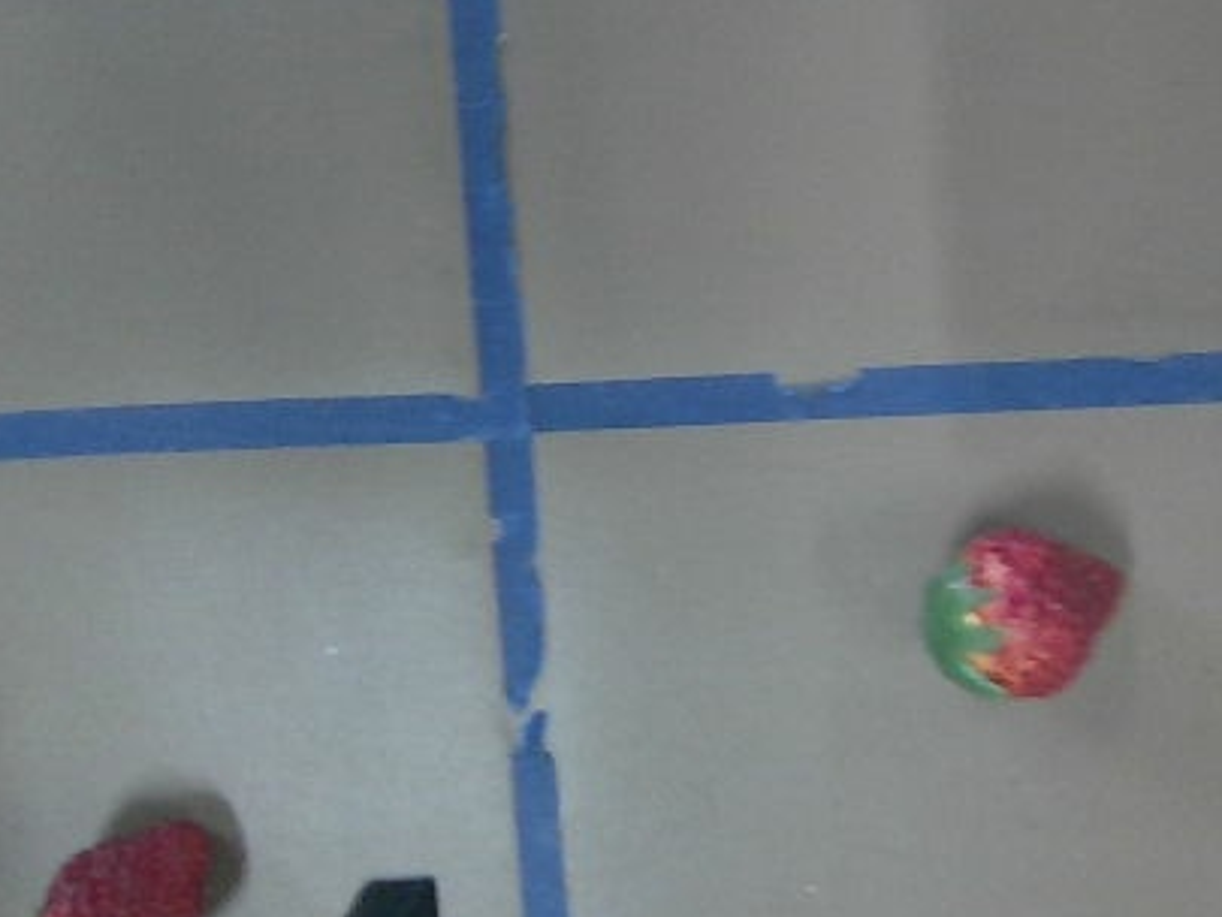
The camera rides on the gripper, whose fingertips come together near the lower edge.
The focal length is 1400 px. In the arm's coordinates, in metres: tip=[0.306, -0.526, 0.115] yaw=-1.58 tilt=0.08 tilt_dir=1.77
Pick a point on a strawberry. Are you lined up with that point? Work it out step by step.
Strawberry: at (1012, 619)
Where the gripper would land: (867, 614)
Offset right in the image: about 0.026 m
Offset up in the image: about 0.007 m
Image right, in the arm's axes = (cos(yaw), sin(yaw)) = (cos(-1.58), sin(-1.58)) = (-0.009, -1.000)
Image up, in the arm's axes = (-sin(yaw), cos(yaw)) = (1.000, -0.009)
Move = offset right * image right + offset up * image up = 0.026 * (-0.009, -1.000) + 0.007 * (1.000, -0.009) = (0.007, -0.026) m
Target = tip + move = (0.306, -0.526) + (0.007, -0.026) = (0.313, -0.552) m
Distance to move = sqrt(0.007^2 + (-0.026)^2) = 0.027 m
Lined up (within 0.02 m)? 0.027 >= 0.02, so no
